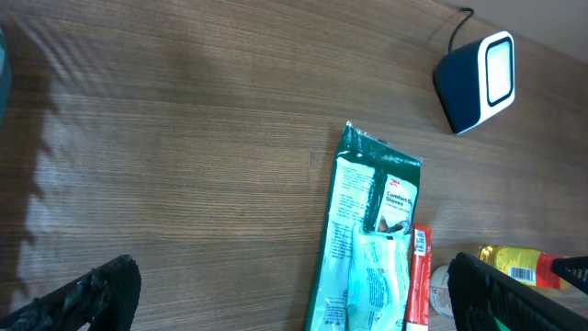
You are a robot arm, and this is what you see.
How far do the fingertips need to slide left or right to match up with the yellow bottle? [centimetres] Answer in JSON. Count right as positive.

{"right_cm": 30.4}

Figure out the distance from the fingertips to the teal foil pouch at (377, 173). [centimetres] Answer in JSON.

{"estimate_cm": 29.5}

